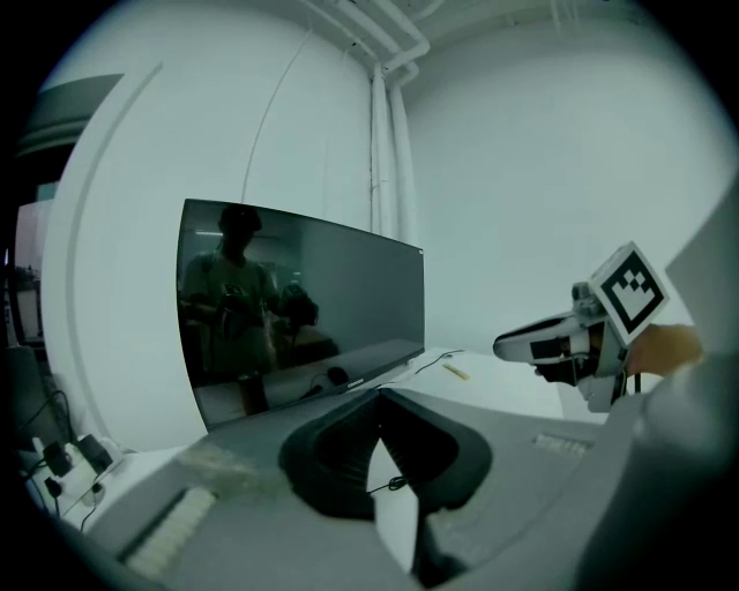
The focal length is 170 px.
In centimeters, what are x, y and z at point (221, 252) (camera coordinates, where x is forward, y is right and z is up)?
(20.3, -22.2, 6.8)

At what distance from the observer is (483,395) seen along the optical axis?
0.45 metres

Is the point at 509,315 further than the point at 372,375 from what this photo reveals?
Yes

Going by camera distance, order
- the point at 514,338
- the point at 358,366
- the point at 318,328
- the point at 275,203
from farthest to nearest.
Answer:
the point at 275,203 > the point at 358,366 > the point at 318,328 > the point at 514,338

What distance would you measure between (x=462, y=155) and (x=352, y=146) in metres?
0.63

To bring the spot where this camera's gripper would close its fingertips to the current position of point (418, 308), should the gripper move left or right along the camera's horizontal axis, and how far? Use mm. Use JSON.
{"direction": "right", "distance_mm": 139}

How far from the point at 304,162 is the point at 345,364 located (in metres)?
0.66

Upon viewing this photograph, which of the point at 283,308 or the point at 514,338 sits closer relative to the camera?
the point at 514,338

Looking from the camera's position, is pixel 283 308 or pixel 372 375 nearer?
pixel 283 308

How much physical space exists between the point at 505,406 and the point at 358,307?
0.49 metres

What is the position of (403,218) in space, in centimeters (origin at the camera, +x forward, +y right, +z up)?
(83.4, 15.4, 40.8)

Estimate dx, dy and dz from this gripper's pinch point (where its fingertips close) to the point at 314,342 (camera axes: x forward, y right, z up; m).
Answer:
(0.204, -0.118, -0.029)

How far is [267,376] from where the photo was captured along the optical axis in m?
0.25

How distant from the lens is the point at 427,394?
0.49 m

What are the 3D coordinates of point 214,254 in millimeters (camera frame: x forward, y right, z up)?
(196, -229, 64)

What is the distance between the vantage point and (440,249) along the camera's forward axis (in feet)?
2.98

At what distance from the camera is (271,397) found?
25.4 centimetres

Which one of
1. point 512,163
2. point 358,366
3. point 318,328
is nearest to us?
point 318,328

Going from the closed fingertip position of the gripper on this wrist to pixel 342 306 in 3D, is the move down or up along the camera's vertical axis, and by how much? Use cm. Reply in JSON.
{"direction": "up", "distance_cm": 3.7}

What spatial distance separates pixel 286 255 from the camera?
275 millimetres

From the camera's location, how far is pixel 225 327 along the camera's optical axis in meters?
0.21

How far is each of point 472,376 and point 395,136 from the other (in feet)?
4.32

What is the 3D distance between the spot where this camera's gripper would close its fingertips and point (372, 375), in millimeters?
339

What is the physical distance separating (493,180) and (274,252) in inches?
41.18

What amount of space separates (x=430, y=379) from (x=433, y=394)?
0.10 metres

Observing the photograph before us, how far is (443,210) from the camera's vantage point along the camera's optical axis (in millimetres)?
871

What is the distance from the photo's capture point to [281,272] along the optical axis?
26.9 cm
